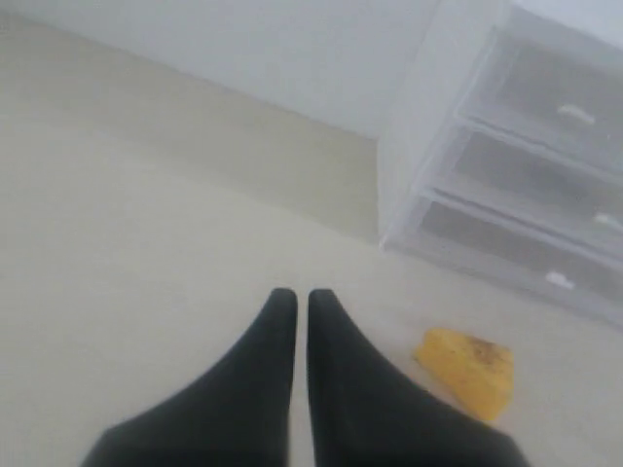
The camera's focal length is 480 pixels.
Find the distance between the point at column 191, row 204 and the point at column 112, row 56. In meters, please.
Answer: 0.359 m
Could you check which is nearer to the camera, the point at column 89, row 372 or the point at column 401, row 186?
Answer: the point at column 89, row 372
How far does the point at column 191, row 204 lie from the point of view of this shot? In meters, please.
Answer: 0.450 m
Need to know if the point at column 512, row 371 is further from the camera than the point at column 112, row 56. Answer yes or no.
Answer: no
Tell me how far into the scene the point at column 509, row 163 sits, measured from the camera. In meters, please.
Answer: 0.435 m
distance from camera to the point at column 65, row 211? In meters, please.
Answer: 0.394 m
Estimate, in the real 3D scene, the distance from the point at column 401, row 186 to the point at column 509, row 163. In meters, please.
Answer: 0.099 m
